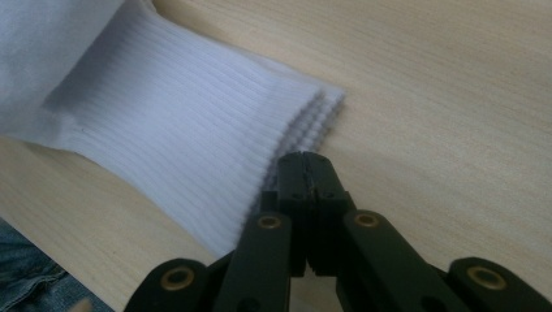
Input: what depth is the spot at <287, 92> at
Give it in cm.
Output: Roughly 9.5 cm from the viewpoint.
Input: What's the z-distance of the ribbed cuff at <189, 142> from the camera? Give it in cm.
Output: Around 10.2 cm.
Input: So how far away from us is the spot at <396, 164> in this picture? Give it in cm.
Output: Around 10.7 cm.
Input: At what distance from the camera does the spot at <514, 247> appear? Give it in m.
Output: Depth: 0.097 m.
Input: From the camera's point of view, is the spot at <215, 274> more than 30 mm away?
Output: Yep.
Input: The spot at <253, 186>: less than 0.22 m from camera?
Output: Yep.
